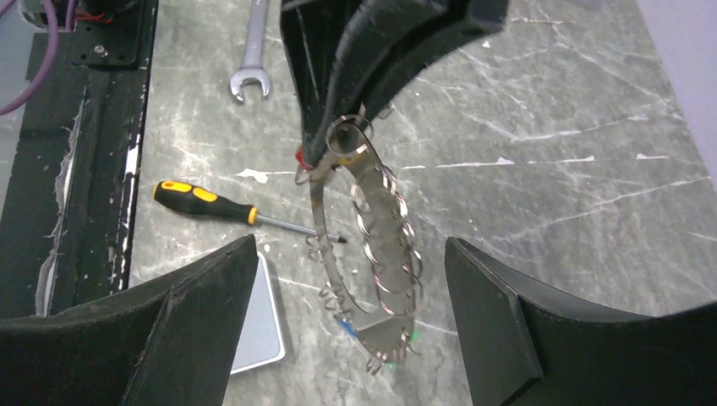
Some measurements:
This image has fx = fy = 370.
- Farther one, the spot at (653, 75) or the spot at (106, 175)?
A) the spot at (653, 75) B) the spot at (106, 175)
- A
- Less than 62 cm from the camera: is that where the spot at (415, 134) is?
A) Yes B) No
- A
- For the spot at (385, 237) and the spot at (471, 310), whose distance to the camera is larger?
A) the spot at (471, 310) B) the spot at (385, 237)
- B
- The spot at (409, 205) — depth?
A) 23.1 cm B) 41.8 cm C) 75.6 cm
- B
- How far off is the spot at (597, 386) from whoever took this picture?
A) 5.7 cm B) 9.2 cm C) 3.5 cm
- A
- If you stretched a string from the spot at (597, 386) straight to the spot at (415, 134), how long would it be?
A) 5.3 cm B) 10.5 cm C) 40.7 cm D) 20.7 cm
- C
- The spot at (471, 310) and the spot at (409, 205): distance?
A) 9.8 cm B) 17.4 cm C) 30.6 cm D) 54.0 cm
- C
